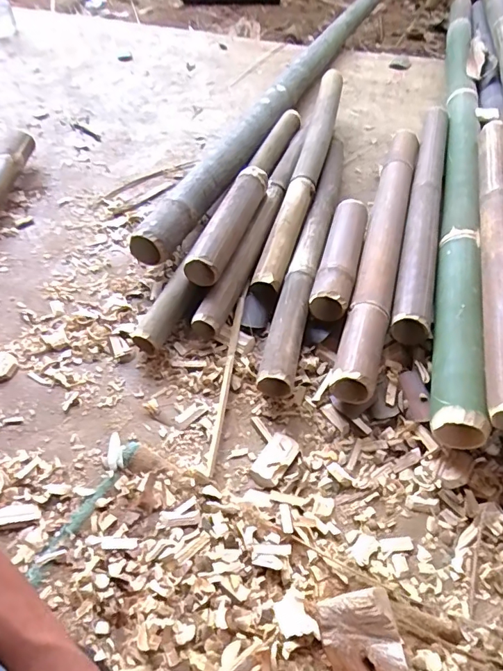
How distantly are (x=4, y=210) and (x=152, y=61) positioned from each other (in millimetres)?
660

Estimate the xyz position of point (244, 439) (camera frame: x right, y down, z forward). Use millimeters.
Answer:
(-9, 134, 592)

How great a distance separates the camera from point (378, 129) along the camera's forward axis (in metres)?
1.044

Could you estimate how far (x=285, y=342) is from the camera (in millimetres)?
612

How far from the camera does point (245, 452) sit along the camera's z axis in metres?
0.580

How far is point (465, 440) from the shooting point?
544 mm

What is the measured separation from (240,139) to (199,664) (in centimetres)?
82.7

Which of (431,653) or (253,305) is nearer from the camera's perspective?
(431,653)

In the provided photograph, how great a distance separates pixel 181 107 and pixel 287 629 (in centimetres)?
108.3

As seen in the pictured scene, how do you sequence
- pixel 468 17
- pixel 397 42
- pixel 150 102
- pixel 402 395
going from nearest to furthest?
pixel 402 395, pixel 150 102, pixel 468 17, pixel 397 42

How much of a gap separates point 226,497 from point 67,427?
232mm

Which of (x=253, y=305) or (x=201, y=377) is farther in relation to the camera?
(x=253, y=305)

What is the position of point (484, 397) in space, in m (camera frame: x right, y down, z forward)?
(0.272, 0.073, 0.533)

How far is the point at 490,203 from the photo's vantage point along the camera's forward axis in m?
0.718

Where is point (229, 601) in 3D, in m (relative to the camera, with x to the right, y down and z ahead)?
(-0.023, 0.274, 0.470)

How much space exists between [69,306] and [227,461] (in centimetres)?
35.7

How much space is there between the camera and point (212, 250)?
66.5cm

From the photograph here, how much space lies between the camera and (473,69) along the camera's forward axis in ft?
3.531

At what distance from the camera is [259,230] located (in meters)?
0.767

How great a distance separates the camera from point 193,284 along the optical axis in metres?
0.709

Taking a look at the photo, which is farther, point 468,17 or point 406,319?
point 468,17

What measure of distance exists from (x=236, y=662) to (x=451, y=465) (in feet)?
1.060

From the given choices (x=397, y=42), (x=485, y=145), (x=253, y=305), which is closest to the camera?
(x=253, y=305)
